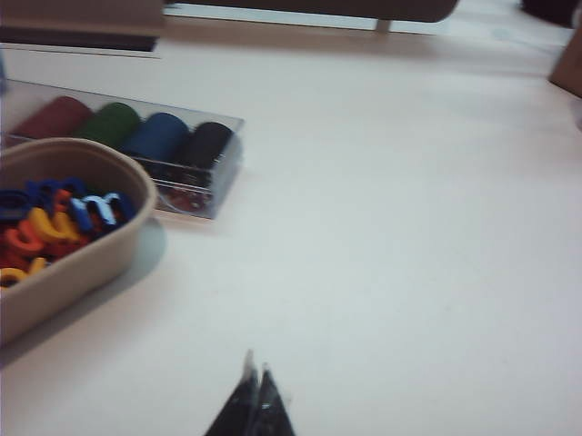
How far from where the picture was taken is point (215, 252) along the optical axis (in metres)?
0.28

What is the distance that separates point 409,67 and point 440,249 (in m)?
0.34

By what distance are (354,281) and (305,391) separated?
0.08m

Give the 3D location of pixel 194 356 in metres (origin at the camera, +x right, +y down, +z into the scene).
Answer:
(-0.054, 0.074, 0.219)

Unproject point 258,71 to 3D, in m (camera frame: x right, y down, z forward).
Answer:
(-0.045, -0.174, 0.496)

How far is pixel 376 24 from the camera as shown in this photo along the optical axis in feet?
2.11

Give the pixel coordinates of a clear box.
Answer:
[155,150]

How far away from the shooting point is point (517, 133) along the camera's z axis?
43.9 cm

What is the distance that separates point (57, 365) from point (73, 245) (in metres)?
0.07

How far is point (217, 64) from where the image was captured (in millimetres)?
499

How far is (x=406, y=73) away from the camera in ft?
1.75

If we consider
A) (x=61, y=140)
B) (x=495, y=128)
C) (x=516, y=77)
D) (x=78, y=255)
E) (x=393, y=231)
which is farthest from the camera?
(x=516, y=77)

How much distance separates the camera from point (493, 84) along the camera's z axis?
531mm

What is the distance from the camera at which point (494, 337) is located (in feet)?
0.80

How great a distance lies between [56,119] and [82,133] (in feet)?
0.09

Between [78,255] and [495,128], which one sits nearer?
[78,255]

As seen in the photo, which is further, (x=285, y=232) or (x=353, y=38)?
(x=353, y=38)

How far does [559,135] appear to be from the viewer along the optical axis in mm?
444
